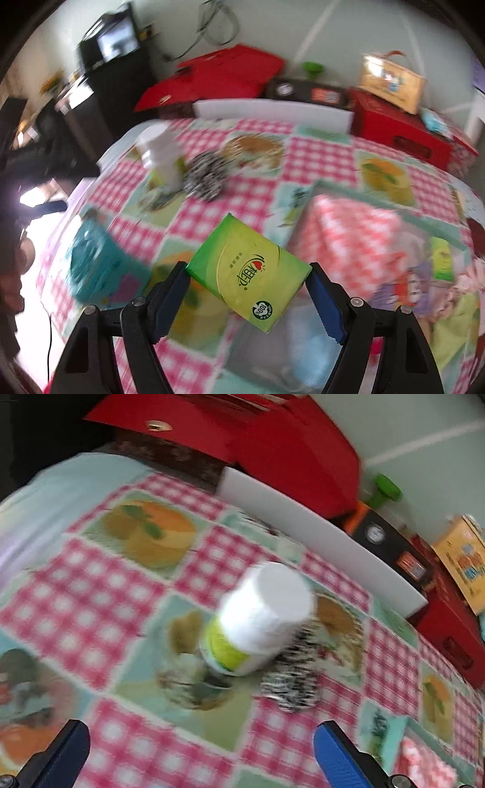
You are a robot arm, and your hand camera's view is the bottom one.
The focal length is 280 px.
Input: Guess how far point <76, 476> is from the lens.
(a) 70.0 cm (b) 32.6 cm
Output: b
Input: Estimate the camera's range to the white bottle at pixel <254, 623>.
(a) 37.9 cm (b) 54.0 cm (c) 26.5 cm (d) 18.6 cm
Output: d
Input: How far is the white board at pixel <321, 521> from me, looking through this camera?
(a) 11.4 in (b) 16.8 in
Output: b
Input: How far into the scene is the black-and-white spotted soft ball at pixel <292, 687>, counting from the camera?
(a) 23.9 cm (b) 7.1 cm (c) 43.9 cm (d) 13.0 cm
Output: a
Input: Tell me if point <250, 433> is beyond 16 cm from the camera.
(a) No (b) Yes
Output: b
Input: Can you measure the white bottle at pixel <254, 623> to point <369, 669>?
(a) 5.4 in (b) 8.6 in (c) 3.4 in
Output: b
